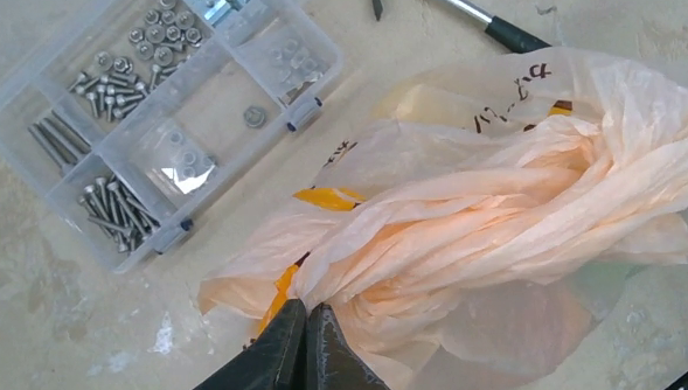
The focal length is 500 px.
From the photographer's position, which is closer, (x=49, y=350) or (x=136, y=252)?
(x=136, y=252)

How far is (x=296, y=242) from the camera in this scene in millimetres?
161

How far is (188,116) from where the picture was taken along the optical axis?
346 mm

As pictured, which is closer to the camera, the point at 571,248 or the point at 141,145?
the point at 571,248

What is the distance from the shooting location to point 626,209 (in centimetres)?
15.7

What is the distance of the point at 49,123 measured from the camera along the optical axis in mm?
344

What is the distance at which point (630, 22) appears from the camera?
13.78 inches

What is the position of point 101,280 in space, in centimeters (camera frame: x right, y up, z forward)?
(-17.1, -6.0, 34.5)

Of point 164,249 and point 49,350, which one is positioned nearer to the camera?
point 164,249

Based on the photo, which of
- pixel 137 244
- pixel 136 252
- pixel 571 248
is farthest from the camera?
pixel 137 244

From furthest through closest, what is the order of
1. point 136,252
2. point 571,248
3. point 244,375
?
point 136,252 > point 571,248 > point 244,375

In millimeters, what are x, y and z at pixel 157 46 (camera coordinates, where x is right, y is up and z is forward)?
(-129, 102, 349)

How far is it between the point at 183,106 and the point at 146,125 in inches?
1.11

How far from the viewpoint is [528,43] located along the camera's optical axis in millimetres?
337

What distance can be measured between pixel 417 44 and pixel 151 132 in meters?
0.191

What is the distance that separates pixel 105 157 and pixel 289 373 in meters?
0.286

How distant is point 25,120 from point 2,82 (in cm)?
3.4

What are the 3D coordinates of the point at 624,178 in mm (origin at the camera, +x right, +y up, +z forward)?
(86, 5, 156)

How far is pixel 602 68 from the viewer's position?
0.580 feet

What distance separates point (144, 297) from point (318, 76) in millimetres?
193

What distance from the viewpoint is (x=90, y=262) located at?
345 mm

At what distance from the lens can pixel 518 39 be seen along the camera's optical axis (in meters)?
0.338

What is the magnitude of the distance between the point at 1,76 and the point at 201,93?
143 mm
